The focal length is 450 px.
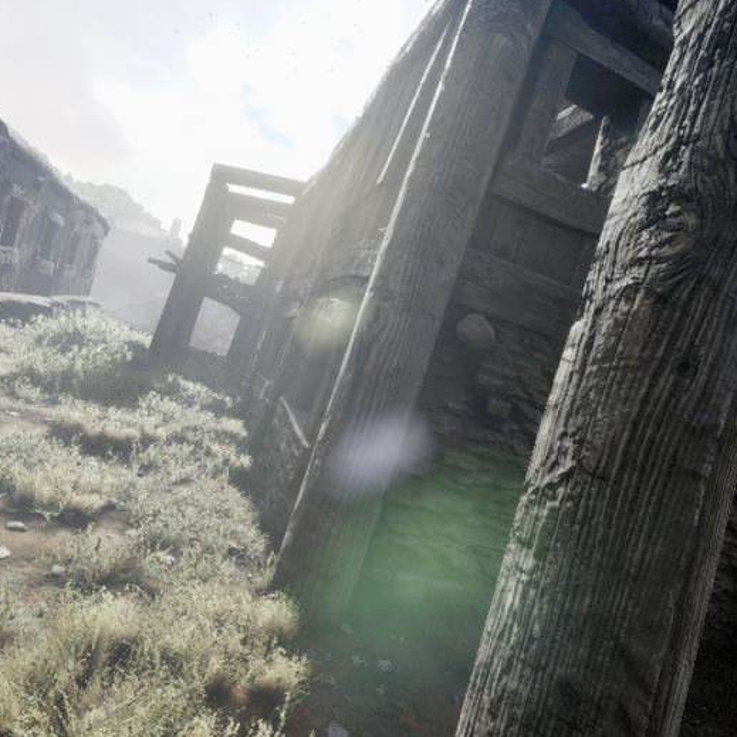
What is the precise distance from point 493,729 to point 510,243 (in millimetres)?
3101

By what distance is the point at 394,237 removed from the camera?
2.99 m

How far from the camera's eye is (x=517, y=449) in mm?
3558

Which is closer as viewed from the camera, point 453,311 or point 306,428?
point 453,311

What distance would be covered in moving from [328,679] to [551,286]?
2984mm

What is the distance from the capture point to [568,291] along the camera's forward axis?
11.7 ft

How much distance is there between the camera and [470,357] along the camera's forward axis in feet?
11.1

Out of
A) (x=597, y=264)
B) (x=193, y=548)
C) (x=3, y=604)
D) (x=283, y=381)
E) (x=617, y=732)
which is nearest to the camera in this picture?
(x=617, y=732)

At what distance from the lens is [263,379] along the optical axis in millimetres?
6362

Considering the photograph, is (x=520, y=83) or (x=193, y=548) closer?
(x=193, y=548)

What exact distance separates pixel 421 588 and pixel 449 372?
5.11 ft

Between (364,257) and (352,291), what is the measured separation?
1.04 ft

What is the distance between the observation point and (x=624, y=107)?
12.8 ft

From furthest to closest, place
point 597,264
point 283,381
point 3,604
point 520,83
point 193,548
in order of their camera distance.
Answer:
1. point 283,381
2. point 520,83
3. point 193,548
4. point 3,604
5. point 597,264

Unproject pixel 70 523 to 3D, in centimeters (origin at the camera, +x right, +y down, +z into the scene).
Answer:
(-196, 102, 291)

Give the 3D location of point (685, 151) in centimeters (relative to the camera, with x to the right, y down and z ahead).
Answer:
(75, -52, 112)

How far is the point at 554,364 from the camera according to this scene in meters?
3.61

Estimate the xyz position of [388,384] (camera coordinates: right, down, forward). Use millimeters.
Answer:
(121, 97, 2811)

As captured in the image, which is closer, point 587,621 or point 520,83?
point 587,621

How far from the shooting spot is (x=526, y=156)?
3356 mm

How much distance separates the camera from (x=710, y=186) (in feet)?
3.43

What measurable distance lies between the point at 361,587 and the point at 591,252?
3.05 metres

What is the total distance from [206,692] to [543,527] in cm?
180
